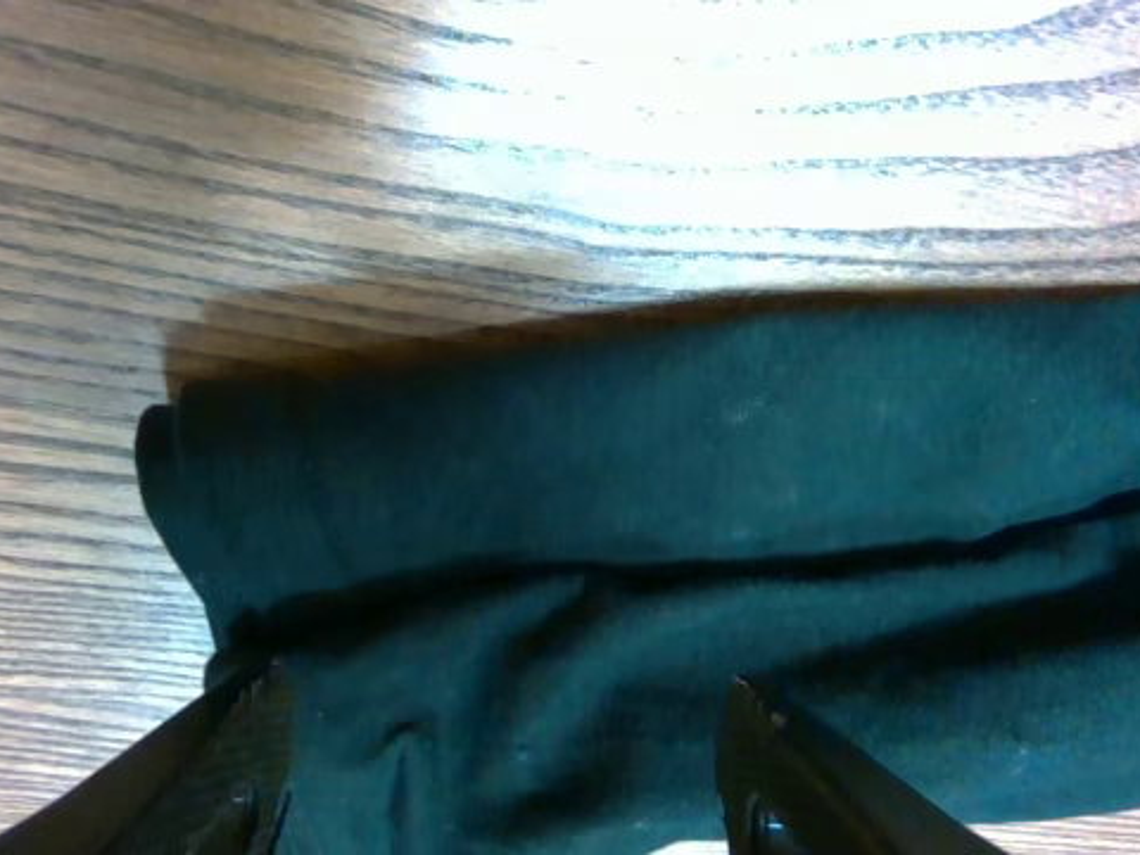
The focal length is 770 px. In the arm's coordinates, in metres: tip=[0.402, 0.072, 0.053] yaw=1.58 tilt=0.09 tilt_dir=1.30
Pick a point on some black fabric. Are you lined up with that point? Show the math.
Black fabric: pixel (901, 507)
Where the gripper would land: (484, 511)
Offset right in the picture ~ 0.077 m
Offset up in the picture ~ -0.003 m
Picture right, in the arm's axes = (cos(yaw), sin(yaw)) = (cos(1.58), sin(1.58)) = (-0.009, 1.000)
Picture up, in the arm's axes = (-sin(yaw), cos(yaw)) = (-1.000, -0.009)
Move = offset right * picture right + offset up * picture up = 0.077 * (-0.009, 1.000) + (-0.003) * (-1.000, -0.009) = (0.002, 0.077) m
New position = tip + move = (0.402, 0.072) + (0.002, 0.077) = (0.404, 0.149) m
Distance to move = sqrt(0.002**2 + 0.077**2) = 0.077 m
Lined up (within 0.02 m)? 0.077 >= 0.02, so no
